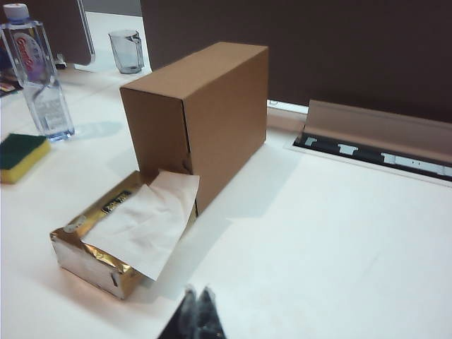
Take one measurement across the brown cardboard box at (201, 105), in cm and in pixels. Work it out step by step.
True span ≈ 18.5 cm
Opposite edges: (181, 60), (233, 174)
Apparent span = √((233 - 181)² + (174 - 60)²) = 125 px
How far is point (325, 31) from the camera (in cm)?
58.9
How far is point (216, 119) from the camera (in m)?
0.413
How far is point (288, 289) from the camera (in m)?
0.348
